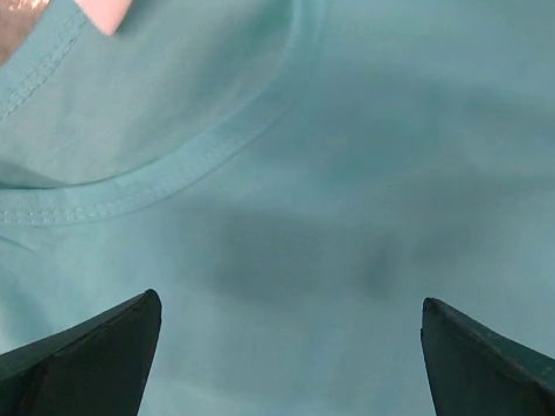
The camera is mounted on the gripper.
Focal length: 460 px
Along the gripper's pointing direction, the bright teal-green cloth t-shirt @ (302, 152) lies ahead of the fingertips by 68 millimeters.
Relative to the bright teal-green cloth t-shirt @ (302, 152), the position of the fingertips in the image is lower.
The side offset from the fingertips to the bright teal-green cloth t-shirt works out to 3 millimeters to the right.
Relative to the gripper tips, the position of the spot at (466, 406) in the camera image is lower.
